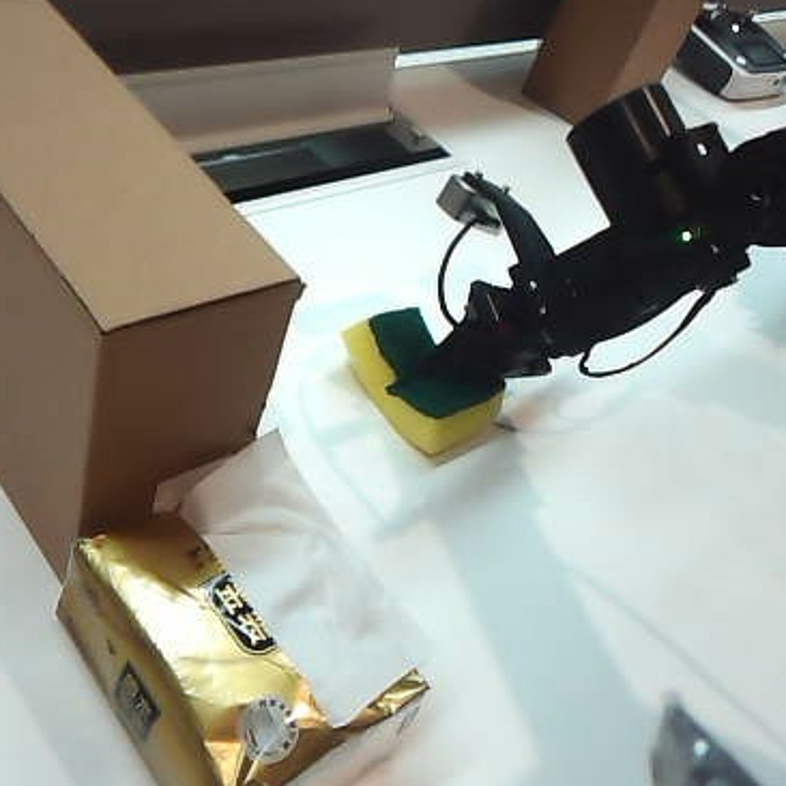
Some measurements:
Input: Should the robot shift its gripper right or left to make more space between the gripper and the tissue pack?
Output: Right
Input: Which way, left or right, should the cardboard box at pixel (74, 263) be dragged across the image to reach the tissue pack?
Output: Right
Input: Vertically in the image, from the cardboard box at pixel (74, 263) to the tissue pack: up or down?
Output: Down
